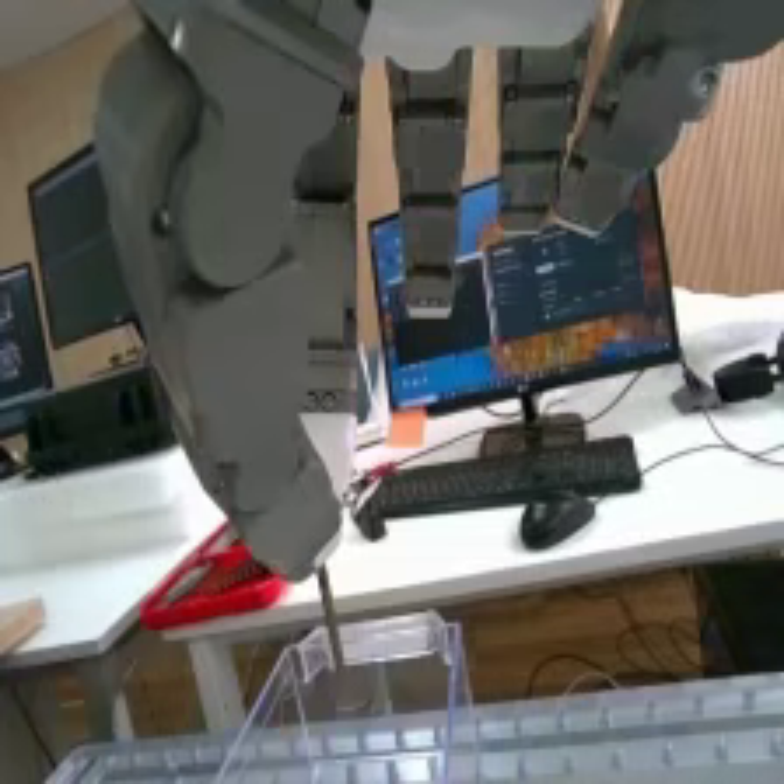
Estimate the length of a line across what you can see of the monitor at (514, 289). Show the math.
Real size ≈ 53.1 cm
Edge pixels: (381, 309), (665, 268)
Size in the image = sqrt((665 - 381)^2 + (309 - 268)^2) = 287 px
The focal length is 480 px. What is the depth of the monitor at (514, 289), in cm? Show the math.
Distance from the camera = focal length * real size / size in the image = 480 * 53.1 / 287 = 88.8 cm
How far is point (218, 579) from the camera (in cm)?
71.3
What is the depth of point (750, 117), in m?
2.07
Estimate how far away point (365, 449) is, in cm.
123.3
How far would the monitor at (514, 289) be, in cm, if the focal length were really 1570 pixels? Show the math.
Distance from the camera = focal length * real size / size in the image = 1570 * 53.1 / 287 = 290.5 cm
